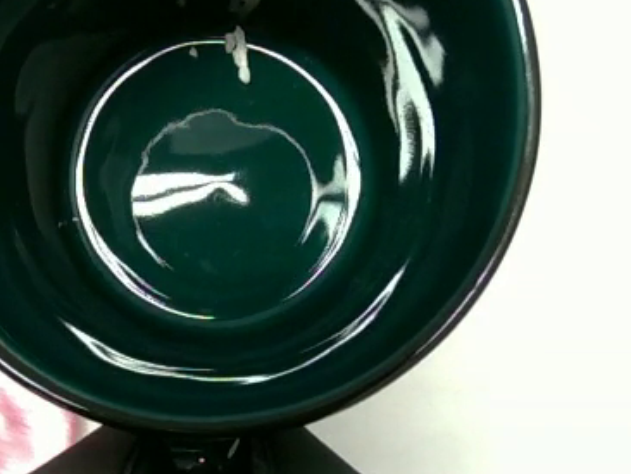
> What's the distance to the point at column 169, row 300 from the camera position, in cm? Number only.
13.1
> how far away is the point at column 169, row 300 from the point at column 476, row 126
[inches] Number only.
2.6
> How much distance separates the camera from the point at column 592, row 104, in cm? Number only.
24.0
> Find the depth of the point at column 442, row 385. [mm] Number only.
226
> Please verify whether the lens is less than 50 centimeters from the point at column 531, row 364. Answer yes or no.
Yes
